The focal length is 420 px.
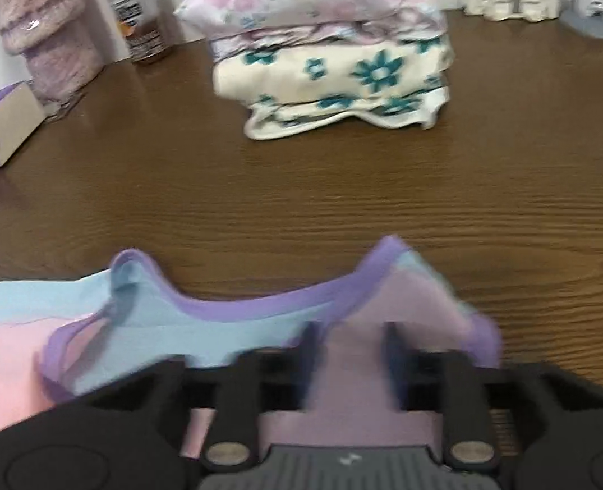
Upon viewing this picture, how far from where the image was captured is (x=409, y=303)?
16.5cm

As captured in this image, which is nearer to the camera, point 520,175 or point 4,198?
point 520,175

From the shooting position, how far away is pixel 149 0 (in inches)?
16.47

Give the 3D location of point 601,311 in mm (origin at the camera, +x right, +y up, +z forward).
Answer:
(133, -32, 152)

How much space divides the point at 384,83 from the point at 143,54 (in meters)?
0.352

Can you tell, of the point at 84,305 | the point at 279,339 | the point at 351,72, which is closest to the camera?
the point at 279,339

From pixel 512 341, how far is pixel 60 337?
235mm

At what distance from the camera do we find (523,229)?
0.628 feet

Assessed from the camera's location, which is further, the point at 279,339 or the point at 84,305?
the point at 84,305

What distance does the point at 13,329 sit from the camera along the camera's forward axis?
230 mm

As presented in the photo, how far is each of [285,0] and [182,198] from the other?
14.4cm

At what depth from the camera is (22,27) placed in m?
0.393

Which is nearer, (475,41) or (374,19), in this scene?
(374,19)

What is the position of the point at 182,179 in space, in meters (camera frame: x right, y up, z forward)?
(-0.085, 0.045, 0.285)

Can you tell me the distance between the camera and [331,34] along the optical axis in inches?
9.62

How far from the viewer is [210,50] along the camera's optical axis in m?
0.442

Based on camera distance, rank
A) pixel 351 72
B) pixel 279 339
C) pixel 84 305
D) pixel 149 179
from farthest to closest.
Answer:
1. pixel 149 179
2. pixel 351 72
3. pixel 84 305
4. pixel 279 339

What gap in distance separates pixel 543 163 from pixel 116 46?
0.572 m

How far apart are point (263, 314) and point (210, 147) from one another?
0.519ft

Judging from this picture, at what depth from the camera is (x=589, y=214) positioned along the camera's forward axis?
18.5 cm

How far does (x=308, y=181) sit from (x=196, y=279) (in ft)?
0.292

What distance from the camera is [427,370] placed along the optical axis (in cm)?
9.0

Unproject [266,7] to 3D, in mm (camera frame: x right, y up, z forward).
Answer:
(-26, 151, 237)
